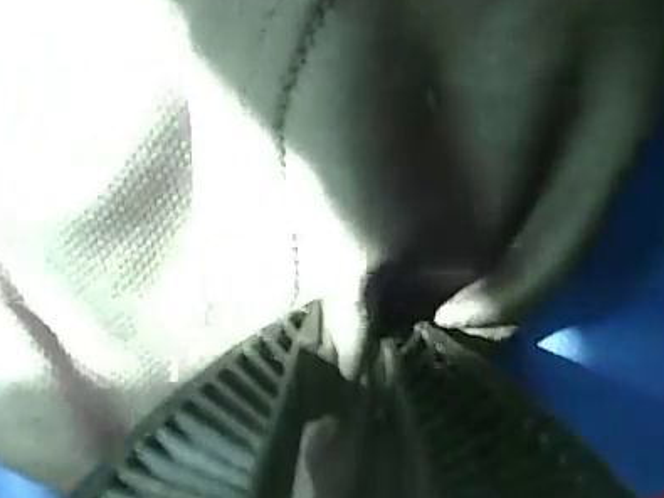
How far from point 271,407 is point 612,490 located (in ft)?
0.145

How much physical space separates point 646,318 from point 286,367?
0.066 meters

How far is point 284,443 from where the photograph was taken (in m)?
0.104

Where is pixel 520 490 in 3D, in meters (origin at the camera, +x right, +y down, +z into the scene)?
(0.021, 0.027, 0.087)

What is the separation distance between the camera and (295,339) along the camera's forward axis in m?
0.121

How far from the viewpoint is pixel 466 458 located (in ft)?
0.307

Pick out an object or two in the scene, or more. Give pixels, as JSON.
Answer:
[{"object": "grey shirt", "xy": [461, 42]}]

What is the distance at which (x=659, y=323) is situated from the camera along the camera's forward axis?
0.133m

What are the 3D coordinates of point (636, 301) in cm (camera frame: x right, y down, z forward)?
(5.4, 1.0, 13.3)

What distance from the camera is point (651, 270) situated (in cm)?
13.2

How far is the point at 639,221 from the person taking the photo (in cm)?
12.9

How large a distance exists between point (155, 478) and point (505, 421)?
44 millimetres

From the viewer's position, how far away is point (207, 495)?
0.295ft

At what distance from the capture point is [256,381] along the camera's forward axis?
0.361 ft
